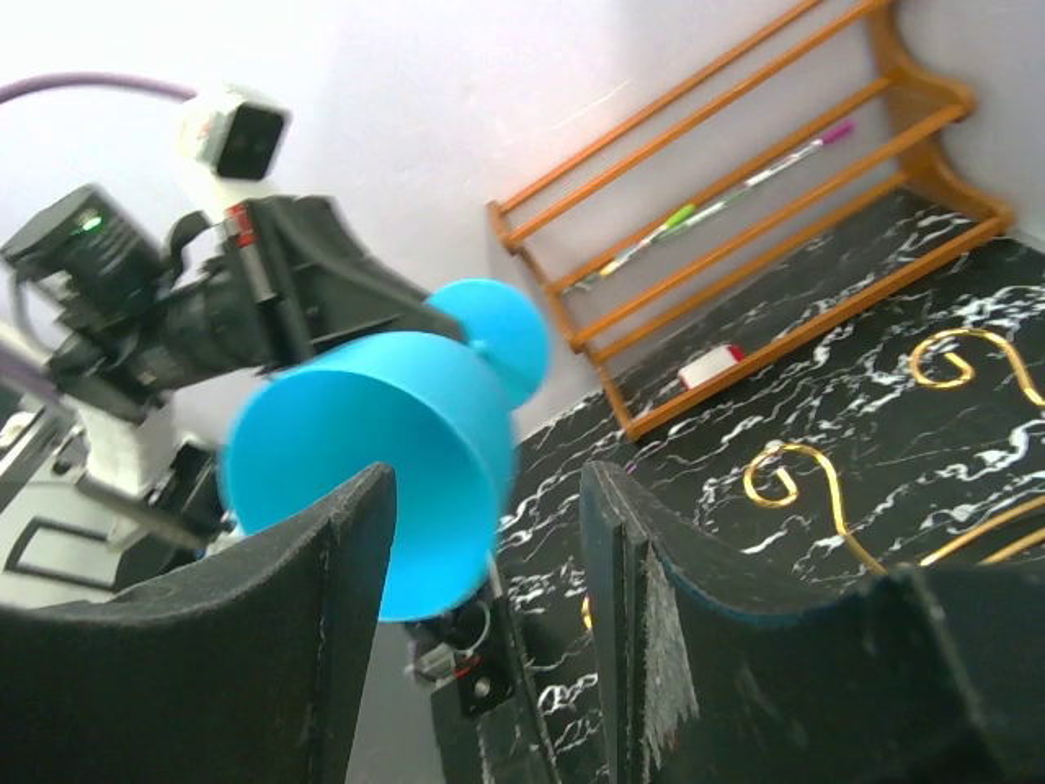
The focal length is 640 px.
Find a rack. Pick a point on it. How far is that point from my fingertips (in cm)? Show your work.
Where the fingertips would meet: pixel (488, 470), depth ≈ 14.9 cm
Rack: pixel (923, 102), depth ≈ 70.9 cm
Forward = object depth - fingertip depth = 70.9 - 14.9 = 56.0 cm
Right of the fingertips ≈ 45.4 cm
Down from the fingertips ≈ -34.7 cm
Total distance = √(forward² + right² + down²) = √(56.0² + 45.4² + (-34.7)²) = 80.0 cm
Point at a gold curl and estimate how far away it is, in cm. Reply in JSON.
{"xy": [996, 338], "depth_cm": 64.0}
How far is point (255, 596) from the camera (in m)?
0.071
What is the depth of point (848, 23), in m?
0.680
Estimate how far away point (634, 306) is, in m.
0.799
